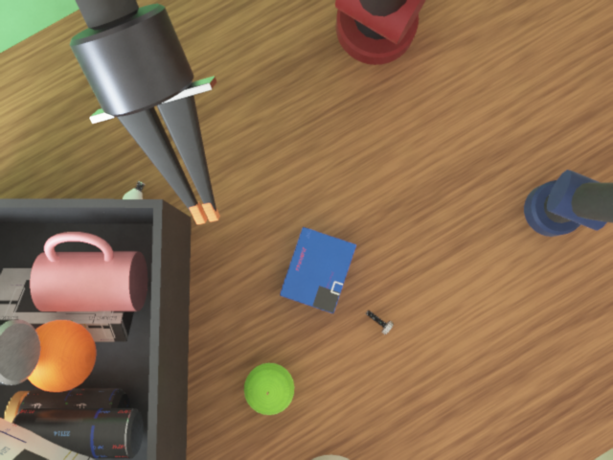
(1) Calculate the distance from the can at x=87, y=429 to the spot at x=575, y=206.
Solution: around 59.1 cm
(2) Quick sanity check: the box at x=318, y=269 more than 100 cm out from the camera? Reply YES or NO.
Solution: NO
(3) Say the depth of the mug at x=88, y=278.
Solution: around 69.4 cm
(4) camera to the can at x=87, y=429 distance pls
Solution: around 67.2 cm
